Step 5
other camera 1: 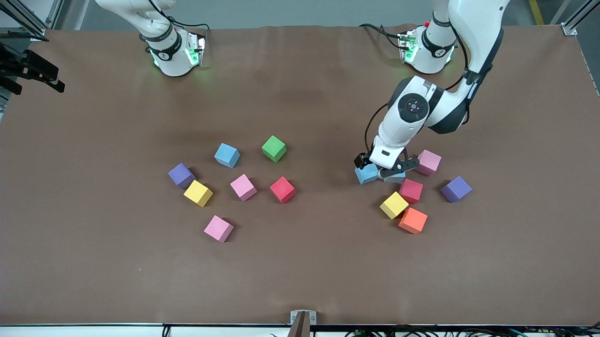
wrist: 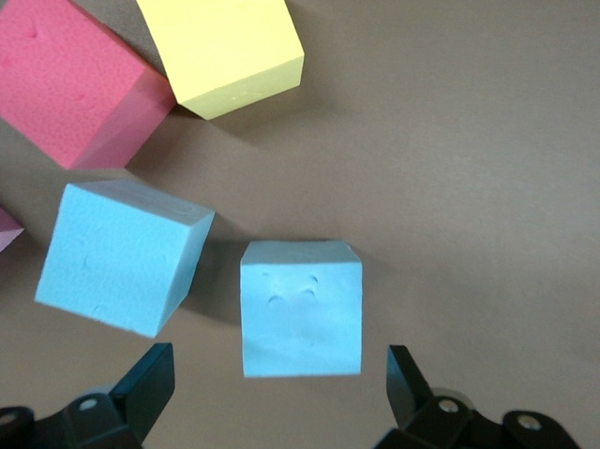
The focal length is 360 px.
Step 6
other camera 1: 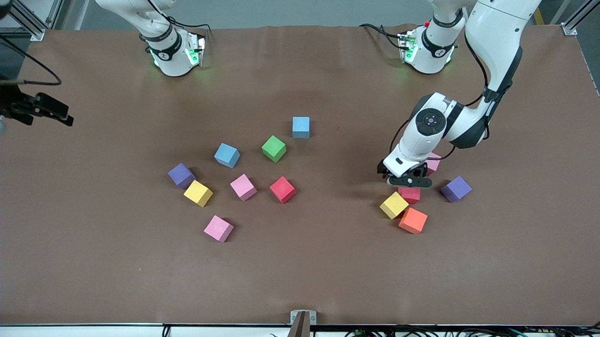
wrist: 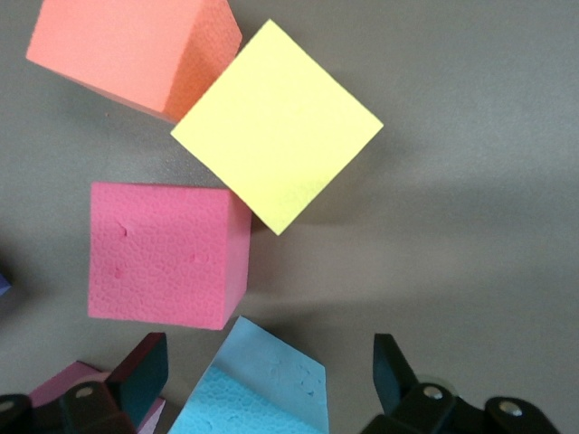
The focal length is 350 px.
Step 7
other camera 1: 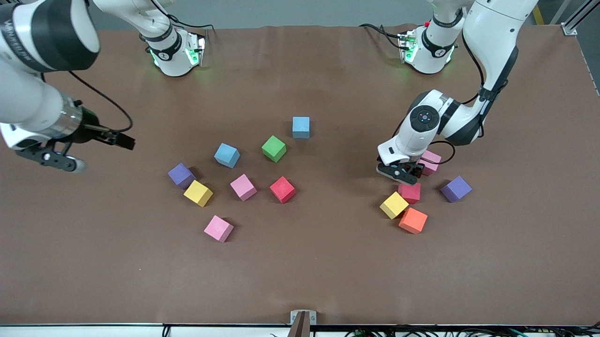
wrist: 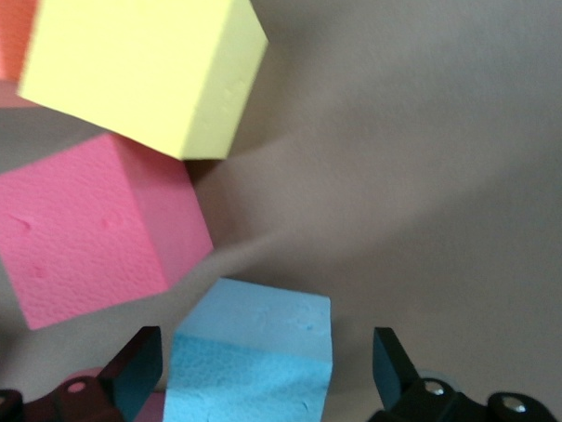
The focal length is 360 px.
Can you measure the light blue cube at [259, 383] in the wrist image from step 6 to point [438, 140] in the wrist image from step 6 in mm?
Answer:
155 mm
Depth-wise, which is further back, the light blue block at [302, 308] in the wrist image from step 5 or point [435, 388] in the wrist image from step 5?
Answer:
Point [435, 388] in the wrist image from step 5
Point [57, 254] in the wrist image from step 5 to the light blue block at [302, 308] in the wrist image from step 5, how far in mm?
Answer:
117 mm
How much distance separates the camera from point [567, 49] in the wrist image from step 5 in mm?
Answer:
222 mm
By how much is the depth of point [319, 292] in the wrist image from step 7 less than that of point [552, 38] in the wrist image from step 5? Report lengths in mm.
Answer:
35 mm
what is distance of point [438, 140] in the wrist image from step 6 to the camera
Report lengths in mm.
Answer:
193 mm
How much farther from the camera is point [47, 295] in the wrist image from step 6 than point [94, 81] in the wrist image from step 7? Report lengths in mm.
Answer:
94 mm
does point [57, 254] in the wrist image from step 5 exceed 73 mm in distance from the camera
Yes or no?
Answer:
Yes
